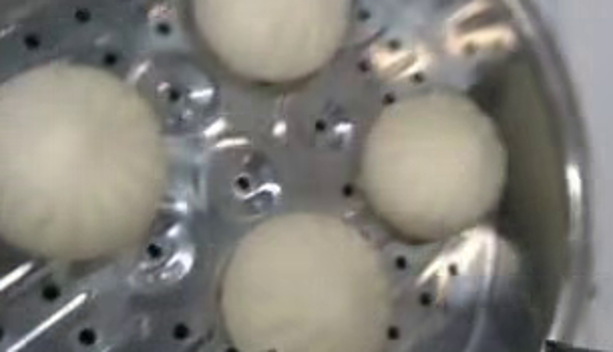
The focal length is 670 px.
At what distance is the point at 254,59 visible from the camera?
1.022ft

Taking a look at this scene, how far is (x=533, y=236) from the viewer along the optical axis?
0.298 m

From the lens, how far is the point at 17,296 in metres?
0.272

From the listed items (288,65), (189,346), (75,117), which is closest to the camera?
(75,117)

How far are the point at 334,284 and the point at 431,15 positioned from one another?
16.4 cm

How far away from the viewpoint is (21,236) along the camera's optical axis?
0.260 metres

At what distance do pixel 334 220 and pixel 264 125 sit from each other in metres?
0.061

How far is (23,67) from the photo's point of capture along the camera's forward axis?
30.2 cm

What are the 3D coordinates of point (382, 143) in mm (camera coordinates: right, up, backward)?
(38, 16, -325)

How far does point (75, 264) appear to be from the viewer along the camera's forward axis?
28.3cm

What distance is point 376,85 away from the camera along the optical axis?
354mm

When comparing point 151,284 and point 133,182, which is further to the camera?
point 151,284

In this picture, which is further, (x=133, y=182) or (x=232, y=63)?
(x=232, y=63)

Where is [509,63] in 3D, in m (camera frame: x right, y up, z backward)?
(0.103, 0.057, -0.329)

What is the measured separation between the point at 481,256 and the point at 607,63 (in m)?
0.322

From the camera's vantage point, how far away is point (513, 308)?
29.1 cm

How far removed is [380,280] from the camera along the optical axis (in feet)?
0.953

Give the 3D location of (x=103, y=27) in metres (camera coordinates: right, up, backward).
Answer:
(-0.091, 0.067, -0.320)

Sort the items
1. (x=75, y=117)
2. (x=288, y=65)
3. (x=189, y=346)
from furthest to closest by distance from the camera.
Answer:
(x=288, y=65) > (x=189, y=346) > (x=75, y=117)

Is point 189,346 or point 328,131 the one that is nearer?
point 189,346

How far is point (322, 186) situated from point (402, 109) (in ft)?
0.179

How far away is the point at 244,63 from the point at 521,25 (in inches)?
5.38

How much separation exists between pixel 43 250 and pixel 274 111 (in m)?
0.123
